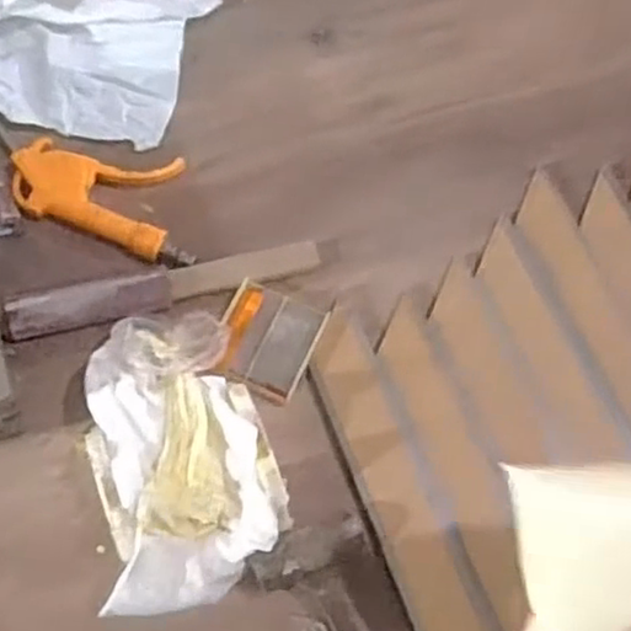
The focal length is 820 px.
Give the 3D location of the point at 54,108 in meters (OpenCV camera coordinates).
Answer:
(-0.203, -0.159, 0.630)

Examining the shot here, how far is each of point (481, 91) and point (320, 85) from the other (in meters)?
0.132

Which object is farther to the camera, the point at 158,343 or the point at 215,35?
the point at 215,35

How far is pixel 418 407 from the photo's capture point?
56.8 centimetres

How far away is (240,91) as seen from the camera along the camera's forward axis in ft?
2.211

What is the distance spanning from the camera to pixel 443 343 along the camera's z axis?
1.937 ft

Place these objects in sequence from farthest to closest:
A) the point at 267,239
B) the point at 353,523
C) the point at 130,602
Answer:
1. the point at 267,239
2. the point at 353,523
3. the point at 130,602

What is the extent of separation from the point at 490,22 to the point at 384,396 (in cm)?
34.9

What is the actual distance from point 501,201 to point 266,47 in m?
0.230

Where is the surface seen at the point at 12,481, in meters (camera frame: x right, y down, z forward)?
(-0.202, 0.111, 0.525)

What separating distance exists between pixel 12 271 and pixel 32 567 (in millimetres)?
217

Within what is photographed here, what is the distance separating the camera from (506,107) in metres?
0.696

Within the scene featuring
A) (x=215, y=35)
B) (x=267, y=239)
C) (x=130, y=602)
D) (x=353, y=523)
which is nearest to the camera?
(x=130, y=602)

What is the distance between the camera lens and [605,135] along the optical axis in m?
0.680

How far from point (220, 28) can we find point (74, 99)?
13.7 centimetres

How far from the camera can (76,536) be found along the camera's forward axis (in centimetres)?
51.4

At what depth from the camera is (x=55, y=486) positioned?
20.70 inches

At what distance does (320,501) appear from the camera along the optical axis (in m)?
0.534

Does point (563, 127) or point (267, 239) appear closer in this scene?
point (267, 239)

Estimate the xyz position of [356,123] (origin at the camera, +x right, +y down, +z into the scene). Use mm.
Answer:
(30, -153, 679)

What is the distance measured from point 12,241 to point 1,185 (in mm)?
44

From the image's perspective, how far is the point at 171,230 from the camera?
1.978 feet
